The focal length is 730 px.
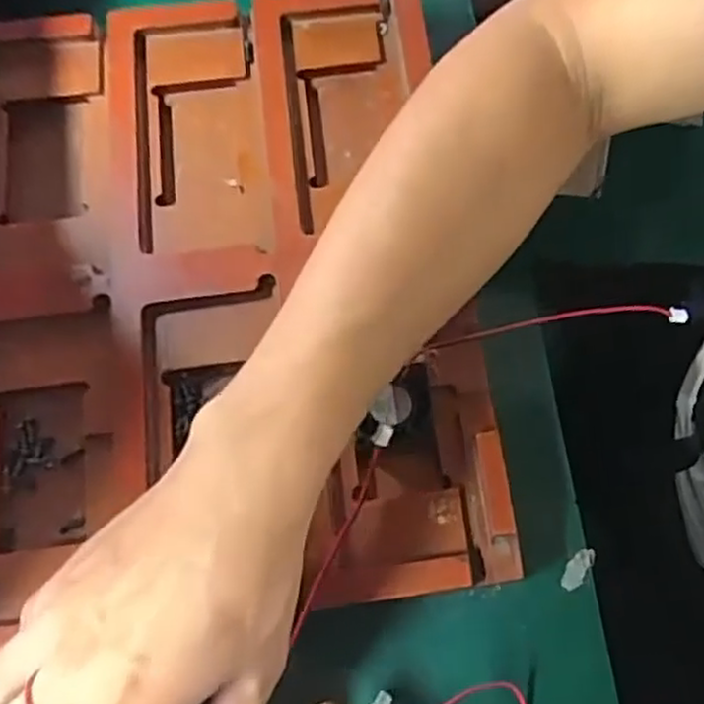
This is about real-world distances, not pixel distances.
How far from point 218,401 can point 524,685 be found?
7.52 inches

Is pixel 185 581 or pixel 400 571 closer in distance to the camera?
pixel 185 581

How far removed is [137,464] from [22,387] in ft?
0.234

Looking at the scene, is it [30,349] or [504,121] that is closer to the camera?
[504,121]

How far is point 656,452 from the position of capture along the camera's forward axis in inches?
20.77

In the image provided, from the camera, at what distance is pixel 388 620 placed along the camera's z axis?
1.134 ft

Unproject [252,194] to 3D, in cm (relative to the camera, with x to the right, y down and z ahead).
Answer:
(-5.1, -8.3, 41.4)

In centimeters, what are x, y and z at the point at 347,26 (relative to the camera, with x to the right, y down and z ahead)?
(0.1, -19.0, 44.9)

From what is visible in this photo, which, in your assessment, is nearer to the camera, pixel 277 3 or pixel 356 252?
pixel 356 252

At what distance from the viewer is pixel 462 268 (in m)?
0.309

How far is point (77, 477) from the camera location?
371mm

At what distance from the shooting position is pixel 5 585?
0.345 meters

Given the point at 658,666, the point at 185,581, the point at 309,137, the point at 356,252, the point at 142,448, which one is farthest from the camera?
the point at 658,666

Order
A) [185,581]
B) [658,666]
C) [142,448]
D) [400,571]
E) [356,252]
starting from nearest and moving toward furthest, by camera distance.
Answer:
1. [185,581]
2. [356,252]
3. [400,571]
4. [142,448]
5. [658,666]

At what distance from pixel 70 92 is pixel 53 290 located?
0.129 metres

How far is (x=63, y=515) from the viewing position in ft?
1.195

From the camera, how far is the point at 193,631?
25.1 centimetres

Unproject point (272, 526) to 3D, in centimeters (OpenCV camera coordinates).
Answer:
(-2.7, 6.4, 26.5)

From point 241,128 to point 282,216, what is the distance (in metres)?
0.068

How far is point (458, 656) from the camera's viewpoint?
331mm

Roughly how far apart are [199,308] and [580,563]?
0.757ft

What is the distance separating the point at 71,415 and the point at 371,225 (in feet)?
0.624

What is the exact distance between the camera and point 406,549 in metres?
0.331
